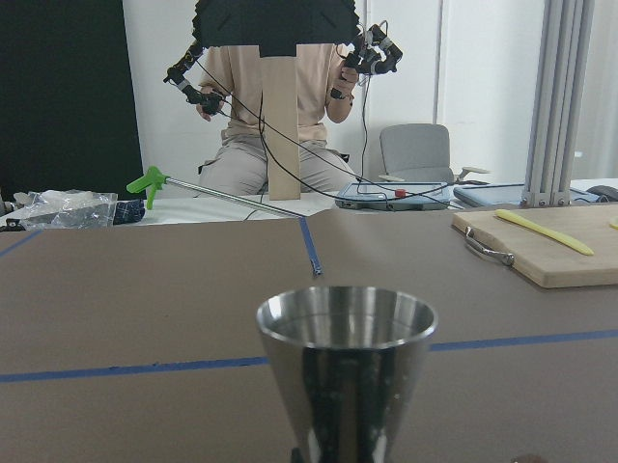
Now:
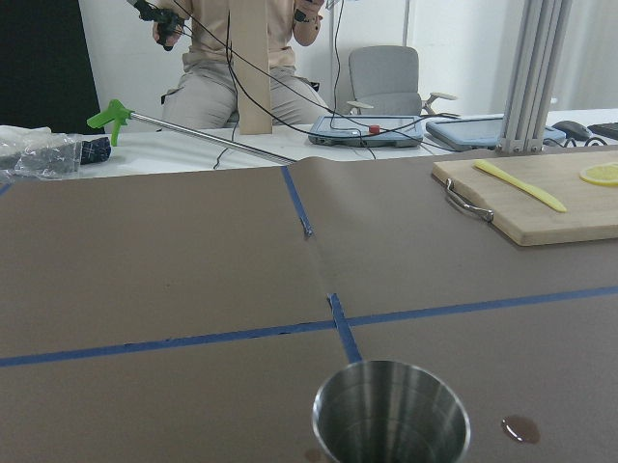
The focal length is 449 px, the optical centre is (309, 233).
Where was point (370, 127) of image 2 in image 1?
[396, 191]
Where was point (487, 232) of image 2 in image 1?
[506, 275]
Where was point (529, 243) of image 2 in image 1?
[553, 285]
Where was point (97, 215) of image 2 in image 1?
[112, 256]
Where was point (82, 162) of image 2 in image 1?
[115, 221]
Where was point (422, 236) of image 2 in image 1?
[436, 278]
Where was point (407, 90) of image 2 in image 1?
[439, 165]
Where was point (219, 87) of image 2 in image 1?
[253, 158]
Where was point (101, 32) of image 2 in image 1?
[151, 113]
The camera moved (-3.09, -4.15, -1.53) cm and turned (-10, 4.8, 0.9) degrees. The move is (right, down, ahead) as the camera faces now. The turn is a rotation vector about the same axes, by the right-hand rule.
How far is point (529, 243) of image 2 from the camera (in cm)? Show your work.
Same point in image 1: (553, 285)
Lens distortion: small
With the camera's turn undone = (553, 285) rotated by (10, -4.8, -0.9) degrees = (506, 202)
Shift in y = 202 - 243 = -41 px
Pixels from centre = 202 - 233 = -31 px
Depth = (focal length · move down - pixels from centre · move ahead) / shift = (449 · (-4.15) - (-31) · (-1.53)) / (-41) = (-1863.35 - 47.43) / (-41) = -1910.78 / (-41) = 46.6 cm
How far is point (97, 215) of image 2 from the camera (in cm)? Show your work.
Same point in image 1: (112, 256)
Lens distortion: small
With the camera's turn undone = (112, 256) rotated by (10, -4.8, -0.9) degrees = (64, 180)
Shift in y = 180 - 215 = -35 px
Pixels from centre = 180 - 233 = -53 px
Depth = (focal length · move down - pixels from centre · move ahead) / shift = (449 · (-4.15) - (-53) · (-1.53)) / (-35) = (-1863.35 - 81.09) / (-35) = -1944.44 / (-35) = 55.6 cm
